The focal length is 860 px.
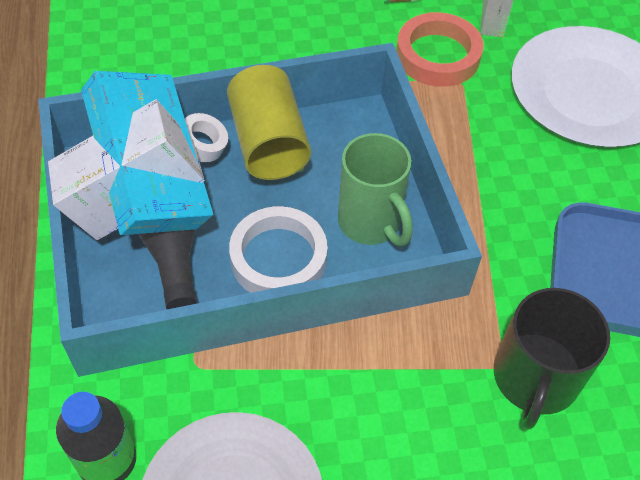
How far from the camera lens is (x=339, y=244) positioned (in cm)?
91.9

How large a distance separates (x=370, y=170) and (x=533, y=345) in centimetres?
24.8

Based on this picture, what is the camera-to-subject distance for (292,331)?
861 mm

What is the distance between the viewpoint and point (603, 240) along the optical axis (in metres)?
0.930

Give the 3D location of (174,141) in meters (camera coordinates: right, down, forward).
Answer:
(-0.139, -0.094, 0.822)

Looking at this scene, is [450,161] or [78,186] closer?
[78,186]

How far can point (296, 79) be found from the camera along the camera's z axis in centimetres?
98.4

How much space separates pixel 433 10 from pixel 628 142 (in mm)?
314

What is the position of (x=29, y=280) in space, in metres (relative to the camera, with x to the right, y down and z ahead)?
(-0.665, 0.093, 1.965)

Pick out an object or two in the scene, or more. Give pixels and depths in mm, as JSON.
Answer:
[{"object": "plate", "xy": [582, 84], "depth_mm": 1058}, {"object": "mug", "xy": [373, 203], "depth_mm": 857}]

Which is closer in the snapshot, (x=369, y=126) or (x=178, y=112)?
(x=178, y=112)

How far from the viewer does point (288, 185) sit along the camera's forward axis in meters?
0.961

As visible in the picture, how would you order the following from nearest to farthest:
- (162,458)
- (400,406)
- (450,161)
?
1. (162,458)
2. (400,406)
3. (450,161)

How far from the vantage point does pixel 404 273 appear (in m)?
0.819

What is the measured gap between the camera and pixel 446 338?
0.862 meters

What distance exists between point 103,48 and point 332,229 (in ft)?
1.294

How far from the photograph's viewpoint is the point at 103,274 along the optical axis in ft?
2.921

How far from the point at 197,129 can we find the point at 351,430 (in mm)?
375
